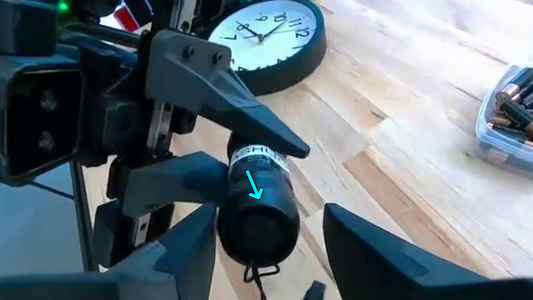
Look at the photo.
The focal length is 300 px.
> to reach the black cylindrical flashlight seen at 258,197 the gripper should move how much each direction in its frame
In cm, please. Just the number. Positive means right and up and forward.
[-0.7, 1.3, -1.0]
